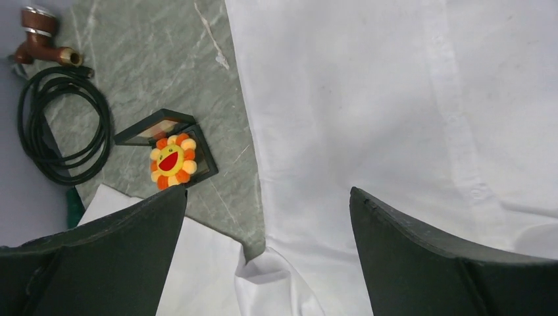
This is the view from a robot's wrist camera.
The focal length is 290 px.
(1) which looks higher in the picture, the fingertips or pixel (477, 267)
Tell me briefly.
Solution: The fingertips are higher in the picture.
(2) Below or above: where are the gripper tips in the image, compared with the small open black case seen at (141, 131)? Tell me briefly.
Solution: In the image, the gripper tips are below the small open black case seen at (141, 131).
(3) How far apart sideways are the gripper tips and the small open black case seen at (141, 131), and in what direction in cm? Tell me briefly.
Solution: 14.3 cm to the left, approximately.
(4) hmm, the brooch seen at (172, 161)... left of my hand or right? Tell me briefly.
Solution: The answer is left.
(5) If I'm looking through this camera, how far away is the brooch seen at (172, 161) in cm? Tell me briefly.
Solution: Maybe 33.7 cm.
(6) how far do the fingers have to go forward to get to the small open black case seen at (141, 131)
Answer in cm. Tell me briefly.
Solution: About 13.5 cm along the axis.
